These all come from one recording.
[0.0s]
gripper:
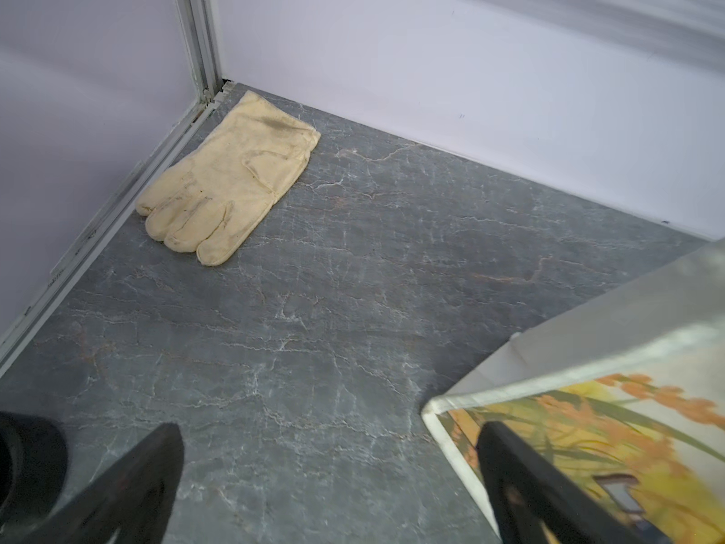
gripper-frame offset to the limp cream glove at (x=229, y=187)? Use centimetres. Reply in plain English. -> Reaching the limp cream glove at (x=229, y=187) means the fingers travel 11.5 centimetres to the left, 0.1 centimetres up and 31.7 centimetres forward.
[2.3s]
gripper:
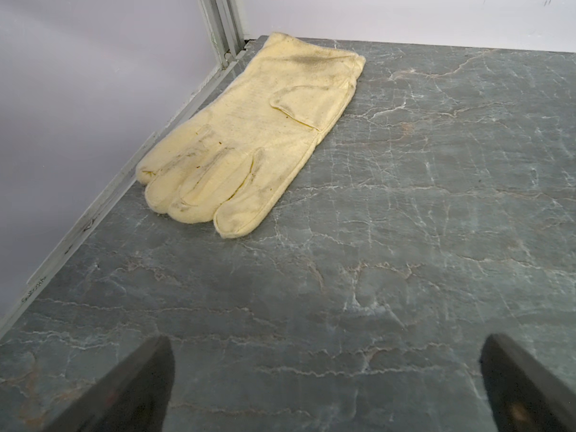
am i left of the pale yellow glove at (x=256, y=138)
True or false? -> false
